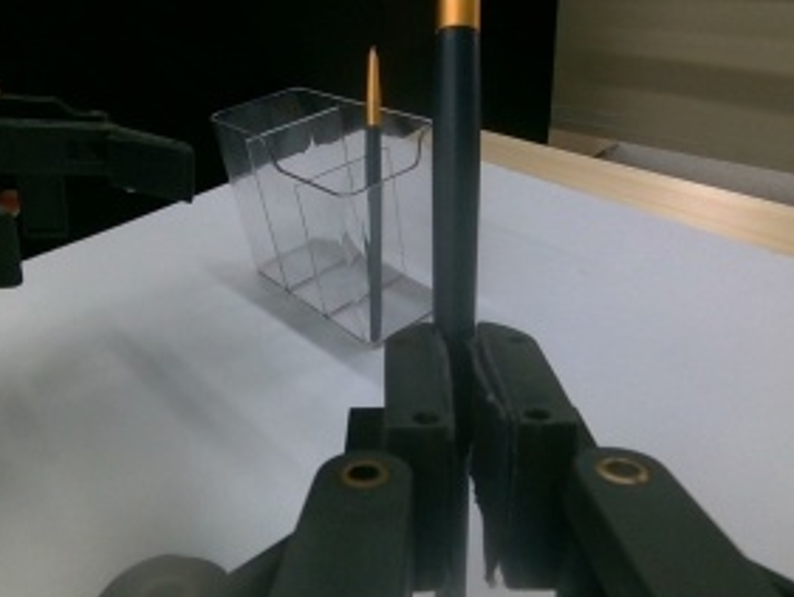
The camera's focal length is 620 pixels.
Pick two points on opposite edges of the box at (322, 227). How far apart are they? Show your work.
True size ≈ 12.4 cm
Edges: (322, 91), (322, 315)
Apparent size = 315 − 91 = 224 px
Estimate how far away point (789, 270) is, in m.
0.323
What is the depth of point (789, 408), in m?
0.248
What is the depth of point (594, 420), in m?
0.257
